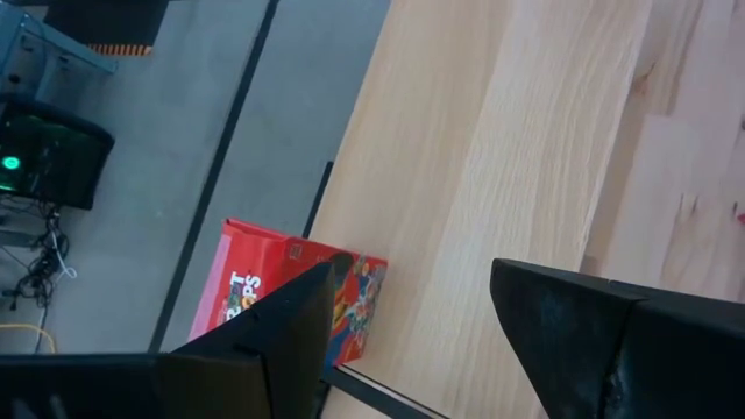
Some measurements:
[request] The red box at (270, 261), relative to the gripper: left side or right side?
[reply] Left.
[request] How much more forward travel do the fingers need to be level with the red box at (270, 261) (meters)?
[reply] 0.059 m.
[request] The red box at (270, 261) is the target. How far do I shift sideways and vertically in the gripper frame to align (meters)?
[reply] Left: 0.059 m and down: 0.025 m.
